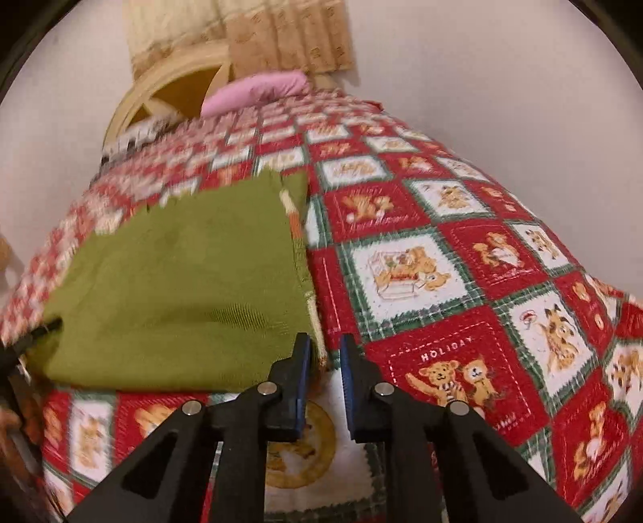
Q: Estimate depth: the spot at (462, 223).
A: Approximately 20.4 centimeters.
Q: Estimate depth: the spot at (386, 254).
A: Approximately 18.1 centimeters.
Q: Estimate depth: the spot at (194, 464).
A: Approximately 4.5 centimeters.
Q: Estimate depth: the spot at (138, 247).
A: Approximately 21.6 centimeters.
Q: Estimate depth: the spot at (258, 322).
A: Approximately 13.4 centimeters.
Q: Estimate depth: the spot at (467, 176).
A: Approximately 29.1 centimeters.
